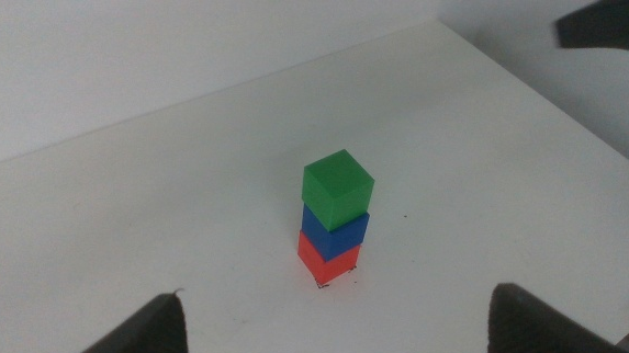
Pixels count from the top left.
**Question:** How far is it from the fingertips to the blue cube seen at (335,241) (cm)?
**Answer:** approximately 38.7 cm

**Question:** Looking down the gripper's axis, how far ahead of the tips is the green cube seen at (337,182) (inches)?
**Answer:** approximately 13.3 in

